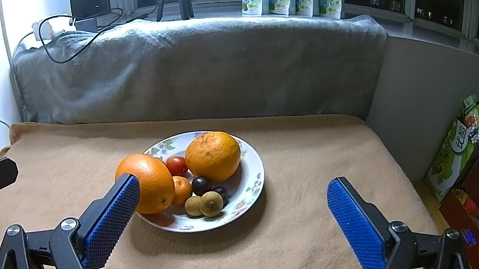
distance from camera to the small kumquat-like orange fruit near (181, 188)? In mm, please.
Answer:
~262 mm.
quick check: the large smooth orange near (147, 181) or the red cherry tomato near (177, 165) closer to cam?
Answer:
The large smooth orange.
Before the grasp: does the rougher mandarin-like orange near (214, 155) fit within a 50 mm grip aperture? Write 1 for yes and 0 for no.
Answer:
0
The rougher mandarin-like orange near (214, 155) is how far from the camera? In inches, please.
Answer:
~10.8 in.
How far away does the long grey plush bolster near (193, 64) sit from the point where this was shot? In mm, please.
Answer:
~364 mm.
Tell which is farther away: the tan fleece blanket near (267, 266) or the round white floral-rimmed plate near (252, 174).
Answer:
The round white floral-rimmed plate.
